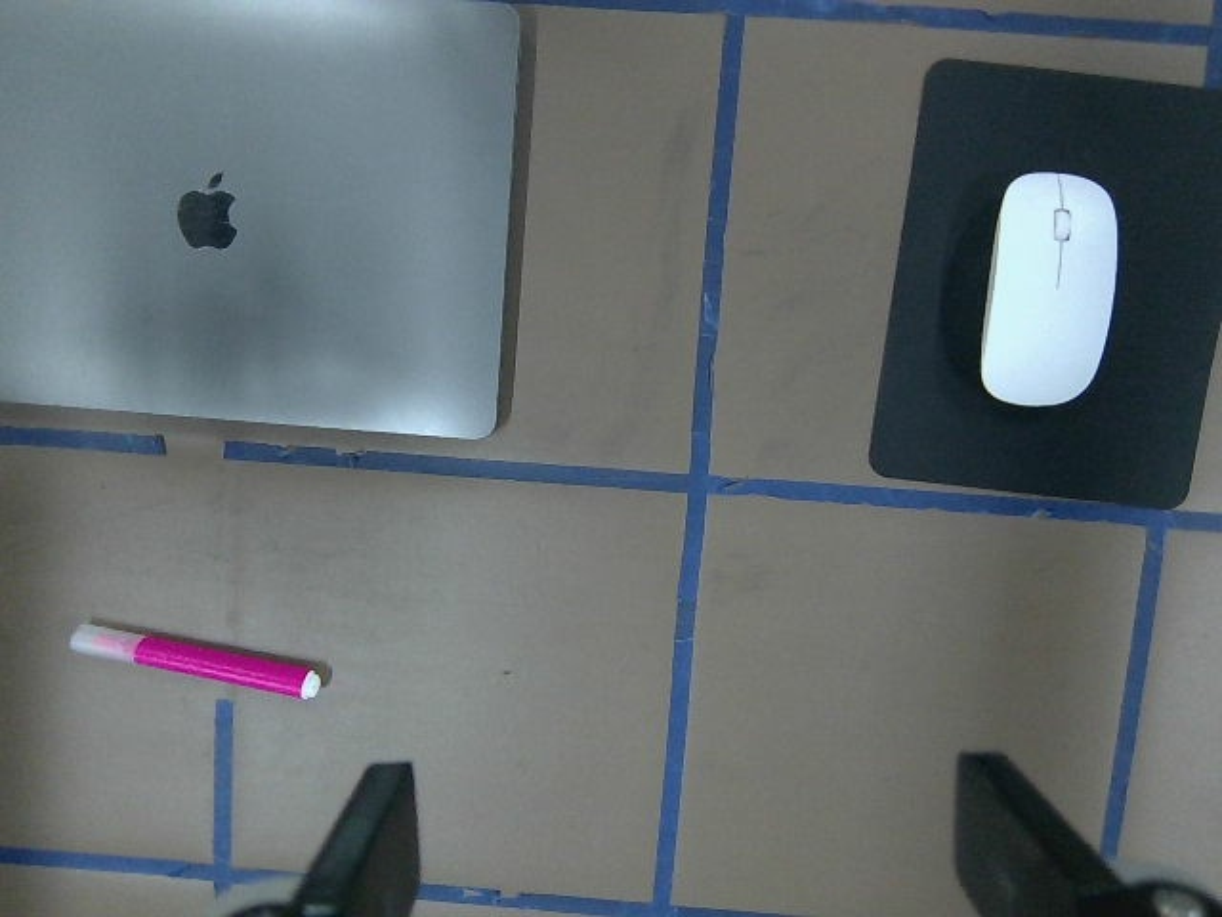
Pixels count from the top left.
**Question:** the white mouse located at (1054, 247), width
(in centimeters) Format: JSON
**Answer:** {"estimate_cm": 6.0}

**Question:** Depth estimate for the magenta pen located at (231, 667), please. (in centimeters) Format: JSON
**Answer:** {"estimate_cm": 47.3}

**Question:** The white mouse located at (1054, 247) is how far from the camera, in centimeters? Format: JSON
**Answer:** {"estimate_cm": 42.0}

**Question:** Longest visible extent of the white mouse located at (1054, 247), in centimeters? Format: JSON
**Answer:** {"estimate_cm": 11.1}

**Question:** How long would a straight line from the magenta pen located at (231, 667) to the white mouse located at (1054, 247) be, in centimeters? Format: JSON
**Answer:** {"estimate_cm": 46.6}

